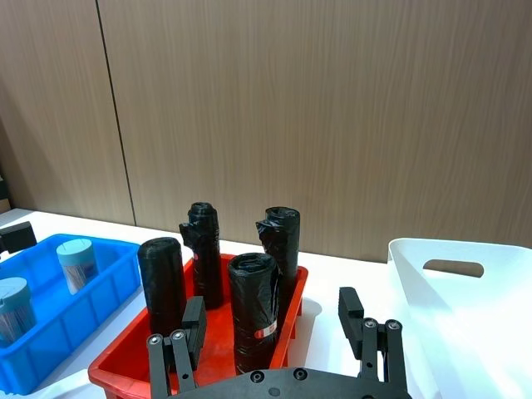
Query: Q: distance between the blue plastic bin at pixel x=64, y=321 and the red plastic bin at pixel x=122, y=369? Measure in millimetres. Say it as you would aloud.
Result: One hundred eleven millimetres.
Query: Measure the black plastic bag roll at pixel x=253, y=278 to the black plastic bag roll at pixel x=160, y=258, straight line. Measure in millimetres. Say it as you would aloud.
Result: One hundred five millimetres.
